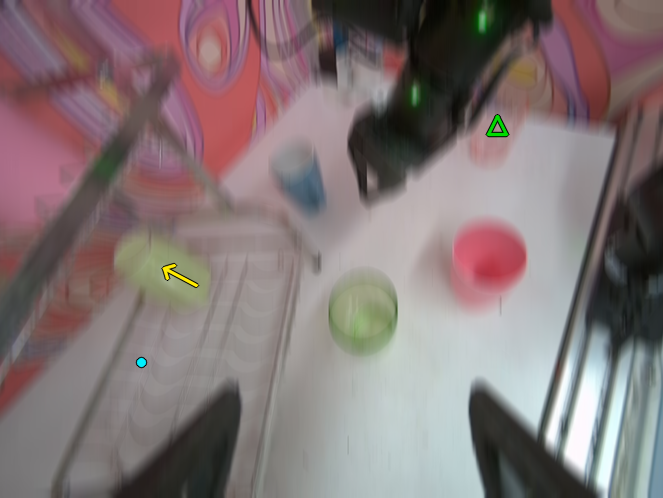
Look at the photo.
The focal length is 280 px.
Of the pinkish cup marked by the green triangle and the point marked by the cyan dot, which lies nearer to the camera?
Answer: the pinkish cup marked by the green triangle
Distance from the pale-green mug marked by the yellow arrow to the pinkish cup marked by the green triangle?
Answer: 51.9 centimeters
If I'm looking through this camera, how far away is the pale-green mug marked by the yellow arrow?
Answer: 38.5 centimeters
